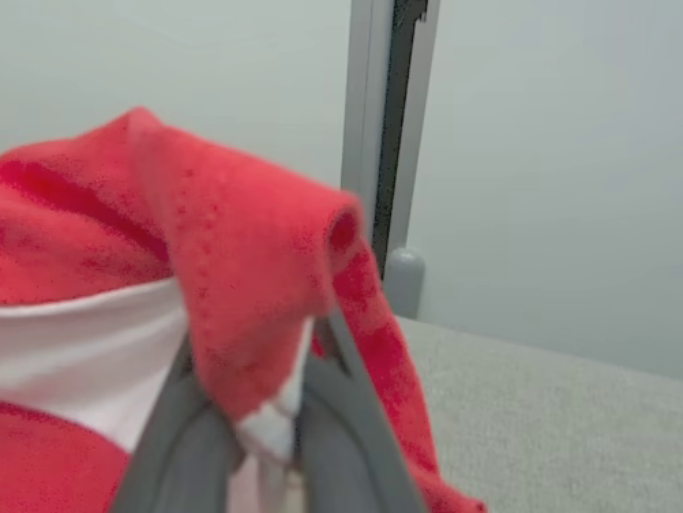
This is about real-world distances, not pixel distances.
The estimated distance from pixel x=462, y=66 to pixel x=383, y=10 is 3.3 in.
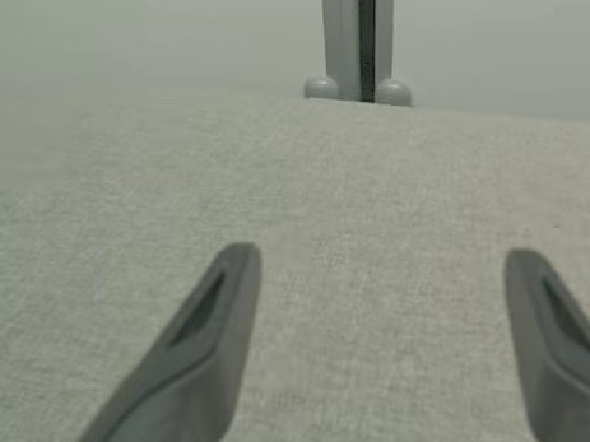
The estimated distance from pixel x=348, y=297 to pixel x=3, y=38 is 26.7 in.
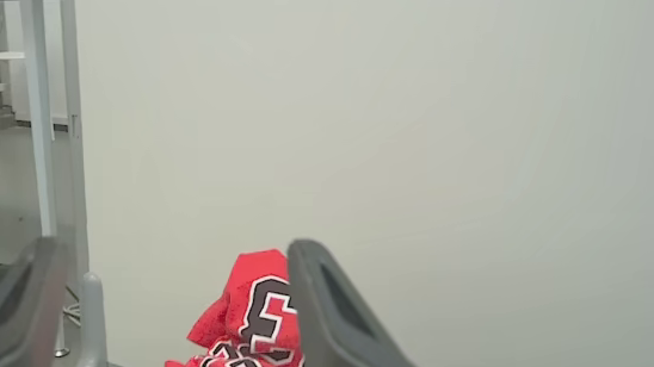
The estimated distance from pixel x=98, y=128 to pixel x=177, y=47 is 7.6 in.
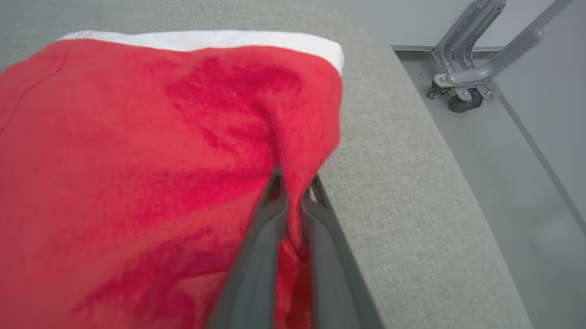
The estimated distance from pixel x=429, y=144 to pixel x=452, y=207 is 1.9 in.
